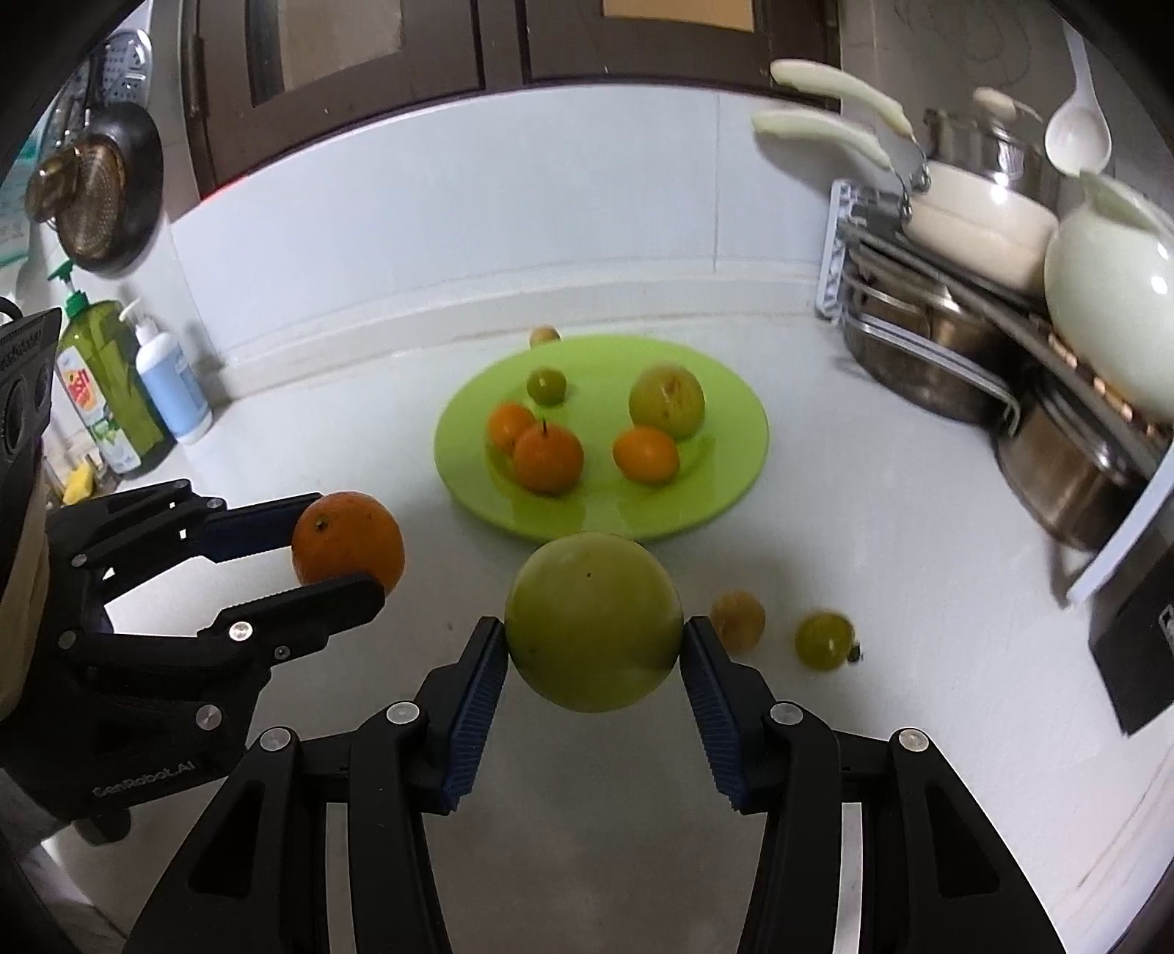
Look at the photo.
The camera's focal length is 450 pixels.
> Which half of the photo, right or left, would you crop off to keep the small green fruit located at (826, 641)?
left
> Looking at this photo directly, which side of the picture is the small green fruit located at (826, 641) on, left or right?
right
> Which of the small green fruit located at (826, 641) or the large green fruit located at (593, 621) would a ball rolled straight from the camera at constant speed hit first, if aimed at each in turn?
the large green fruit
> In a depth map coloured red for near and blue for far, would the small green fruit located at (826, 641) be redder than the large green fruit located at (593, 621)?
no
